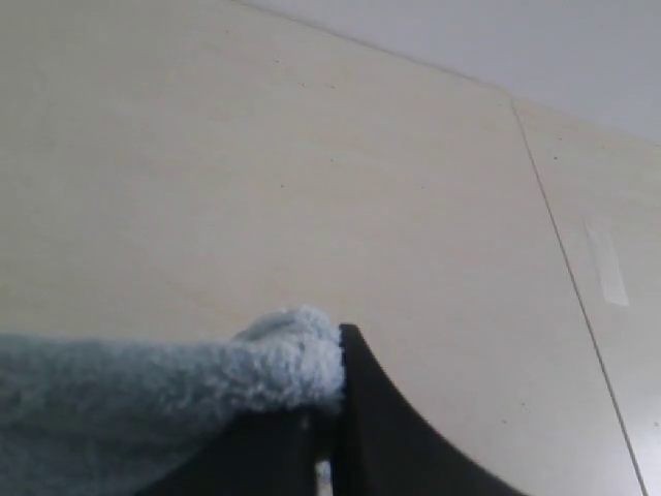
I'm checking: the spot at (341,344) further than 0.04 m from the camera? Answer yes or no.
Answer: Yes.
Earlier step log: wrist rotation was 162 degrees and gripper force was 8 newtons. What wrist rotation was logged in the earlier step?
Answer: 162 degrees
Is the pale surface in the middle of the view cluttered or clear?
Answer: Mostly clear
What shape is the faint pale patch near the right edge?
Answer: A narrow strip, roughly rectangular
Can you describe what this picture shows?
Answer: A pale, flat surface with a thin dark seam on the right, and a fuzzy blue-grey fabric-like item next to a dark object at the bottom.
